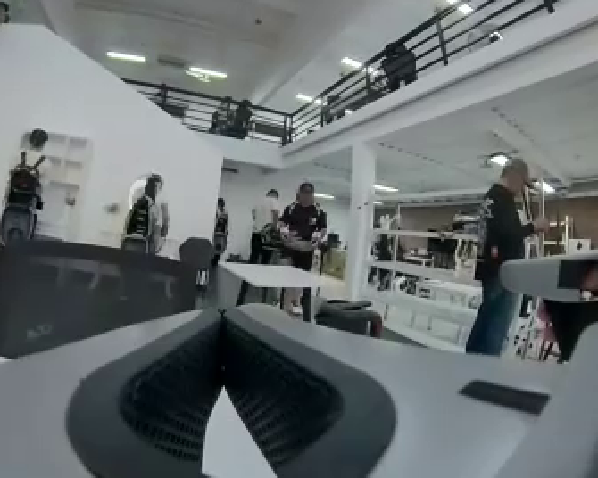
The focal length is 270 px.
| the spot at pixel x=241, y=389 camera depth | 10 centimeters |
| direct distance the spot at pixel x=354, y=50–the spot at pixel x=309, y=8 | 124 centimeters |
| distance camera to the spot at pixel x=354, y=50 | 470 centimeters |
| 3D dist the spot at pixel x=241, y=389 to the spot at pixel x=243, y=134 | 516 centimeters |
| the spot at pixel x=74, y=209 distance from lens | 249 centimeters |
